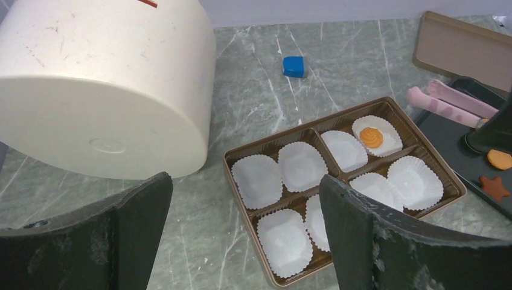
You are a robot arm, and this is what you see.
Input: In a list sorted by increasing x-coordinate, would an object exactly at the image centre come before or after the brown box at pixel 383,108?
Output: before
Input: Going by the picture, should the orange round cookie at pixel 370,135 be shifted left or right to make it more off-centre?
Output: right
Input: If the robot turns its camera a little to the left, does the orange round cookie move toward the middle of the view?
Output: no
Input: Would tapping the brown box at pixel 383,108 from the right move it closer to the middle of the image?
Output: yes
